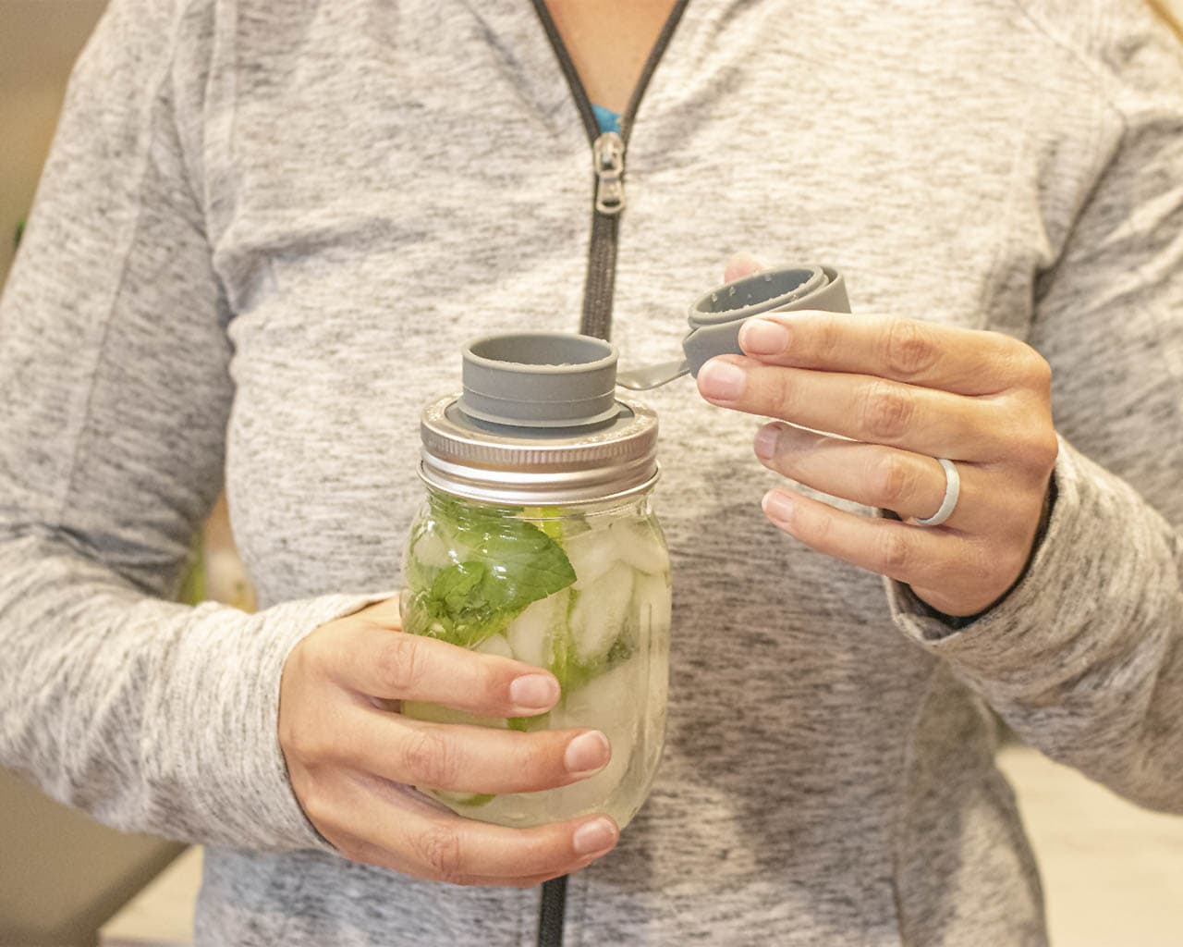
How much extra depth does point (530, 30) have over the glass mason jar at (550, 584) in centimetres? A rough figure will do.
17 cm

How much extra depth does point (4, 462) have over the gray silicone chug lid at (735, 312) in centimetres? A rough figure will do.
16 cm

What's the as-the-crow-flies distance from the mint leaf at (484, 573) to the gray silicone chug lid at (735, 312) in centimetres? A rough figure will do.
11 cm

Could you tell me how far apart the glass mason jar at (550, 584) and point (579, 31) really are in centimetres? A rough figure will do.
28 cm

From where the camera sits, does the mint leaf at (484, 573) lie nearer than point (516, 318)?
yes

